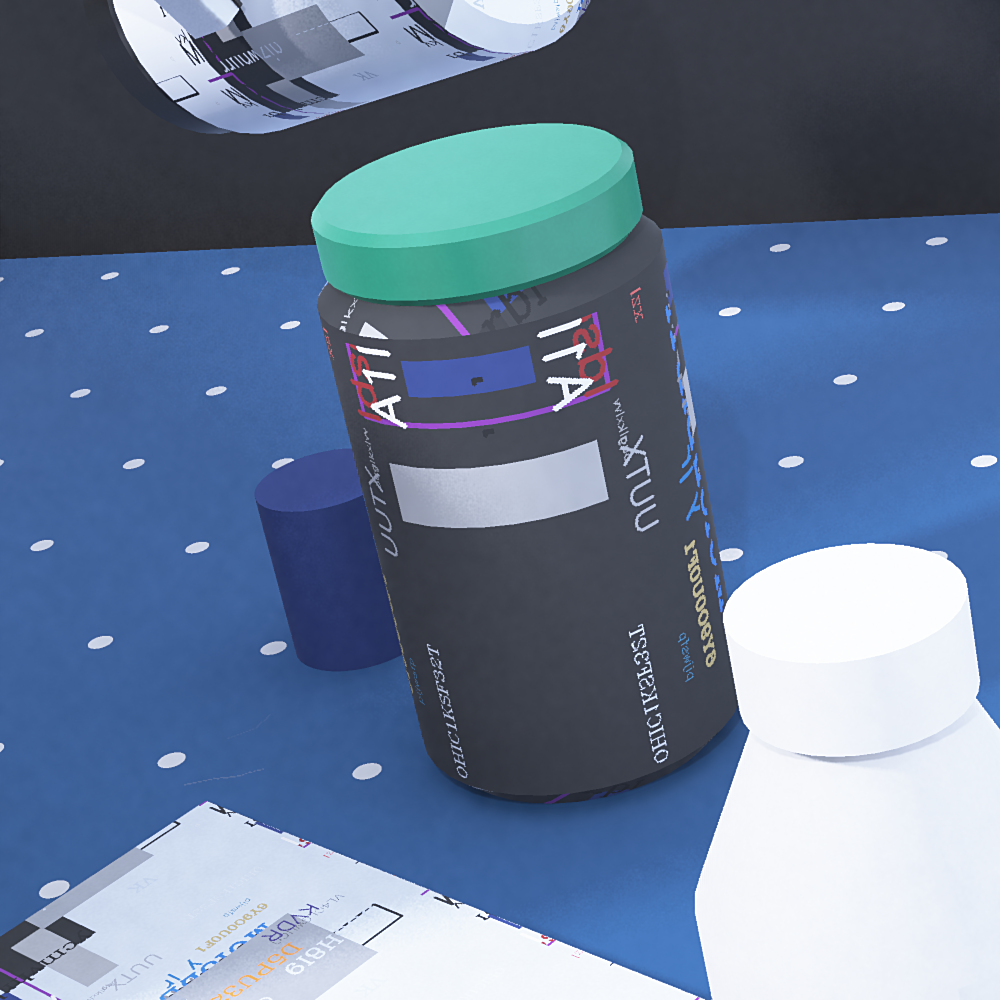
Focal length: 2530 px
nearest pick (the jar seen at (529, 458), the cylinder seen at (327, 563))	the jar
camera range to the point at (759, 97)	85 centimetres
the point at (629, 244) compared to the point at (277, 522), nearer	the point at (629, 244)
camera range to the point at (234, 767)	58 centimetres
